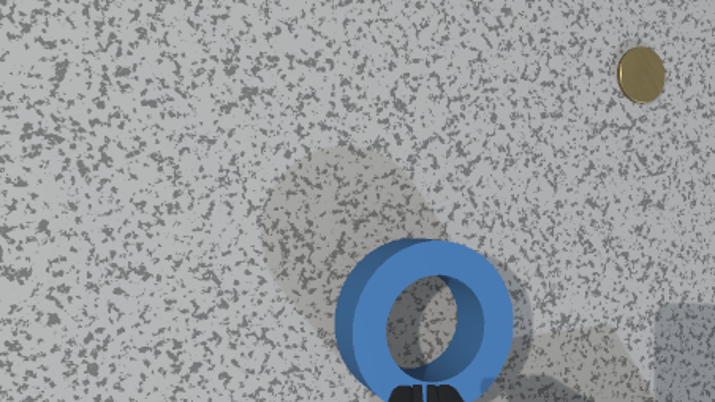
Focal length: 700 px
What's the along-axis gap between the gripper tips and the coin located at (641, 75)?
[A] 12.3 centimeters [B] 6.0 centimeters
[A] 12.3 centimeters
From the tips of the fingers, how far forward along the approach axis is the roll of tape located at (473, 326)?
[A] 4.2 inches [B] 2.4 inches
[B] 2.4 inches
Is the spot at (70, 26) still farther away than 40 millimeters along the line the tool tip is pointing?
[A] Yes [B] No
[A] Yes
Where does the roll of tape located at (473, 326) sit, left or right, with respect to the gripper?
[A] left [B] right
[B] right
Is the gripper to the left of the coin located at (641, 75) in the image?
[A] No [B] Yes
[B] Yes
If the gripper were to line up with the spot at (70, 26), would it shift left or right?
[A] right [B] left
[B] left
